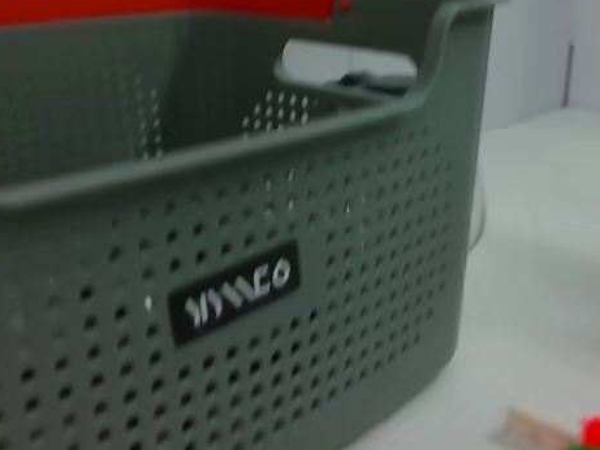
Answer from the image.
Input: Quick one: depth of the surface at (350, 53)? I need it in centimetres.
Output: Close to 71.2 cm.
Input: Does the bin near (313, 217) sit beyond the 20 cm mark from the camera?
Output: yes
